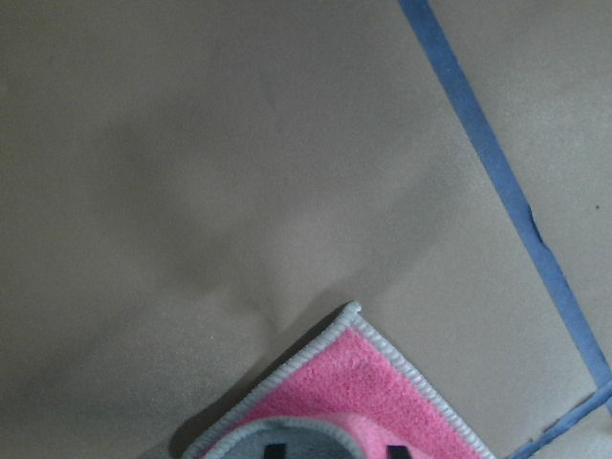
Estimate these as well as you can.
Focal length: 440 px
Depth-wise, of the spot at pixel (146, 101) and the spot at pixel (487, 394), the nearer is the spot at pixel (146, 101).
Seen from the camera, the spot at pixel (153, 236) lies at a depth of 17.2 centimetres.
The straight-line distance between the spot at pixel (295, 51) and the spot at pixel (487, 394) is 17.8 centimetres.
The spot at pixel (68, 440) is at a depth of 18.3 centimetres.
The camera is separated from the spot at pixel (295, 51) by 16.6 centimetres.
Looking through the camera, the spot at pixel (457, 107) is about 18.1 centimetres away.
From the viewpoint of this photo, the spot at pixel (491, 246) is 19.7 centimetres away.
